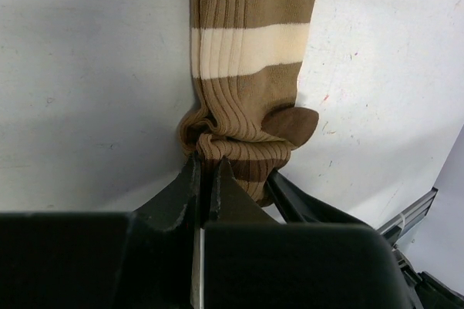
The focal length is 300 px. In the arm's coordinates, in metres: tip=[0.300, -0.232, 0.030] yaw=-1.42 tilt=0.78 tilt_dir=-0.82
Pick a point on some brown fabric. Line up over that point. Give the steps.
Brown fabric: pixel (252, 39)
Going straight down, the gripper lands at: (194, 148)
Gap right in the image ≈ 0.033 m
Gap up in the image ≈ 0.054 m
Image right, in the arm's axes = (cos(yaw), sin(yaw)) = (cos(-1.42), sin(-1.42)) = (0.150, -0.989)
Image up, in the arm's axes = (-sin(yaw), cos(yaw)) = (0.989, 0.150)
Move = gap right · image right + gap up · image up = 0.033 · (0.150, -0.989) + 0.054 · (0.989, 0.150) = (0.058, -0.025) m
Goal = tip + move = (0.300, -0.232) + (0.058, -0.025) = (0.358, -0.257) m
Distance to move = √(0.058² + (-0.025)²) = 0.063 m
Lined up to begin with (within 0.02 m)? 0.063 ≥ 0.02, so no
